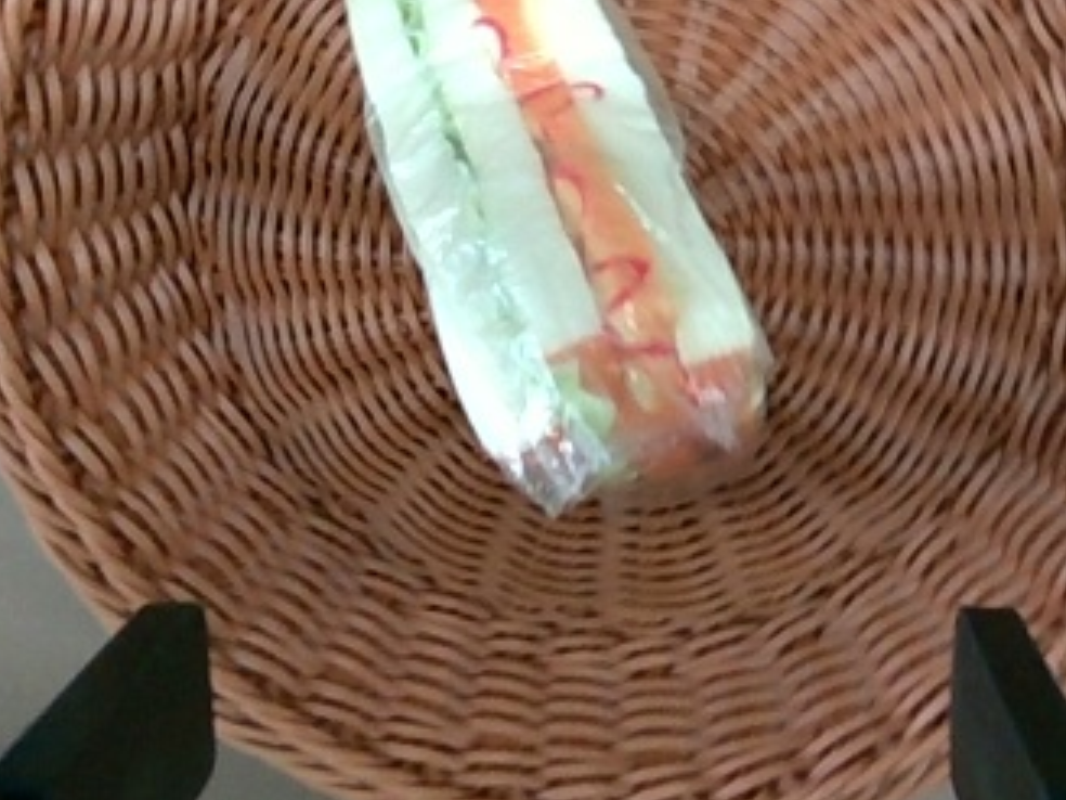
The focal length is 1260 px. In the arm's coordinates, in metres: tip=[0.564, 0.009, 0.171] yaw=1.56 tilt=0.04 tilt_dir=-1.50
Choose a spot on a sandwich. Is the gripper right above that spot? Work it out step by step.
Sandwich: pixel (544, 186)
Where the gripper would land: (618, 503)
Error right in the image ≈ -0.014 m
Error up in the image ≈ 0.048 m
Image right, in the arm's axes = (cos(yaw), sin(yaw)) = (cos(1.56), sin(1.56)) = (0.011, 1.000)
Image up, in the arm's axes = (-sin(yaw), cos(yaw)) = (-1.000, 0.011)
Move = error right × image right + error up × image up = -0.014 × (0.011, 1.000) + 0.048 × (-1.000, 0.011) = (-0.048, -0.013) m
New position = tip + move = (0.564, 0.009) + (-0.048, -0.013) = (0.516, -0.004) m
Distance to move = √((-0.048)² + (-0.013)²) = 0.050 m
Lined up (within 0.02 m)? 0.050 ≥ 0.02, so no
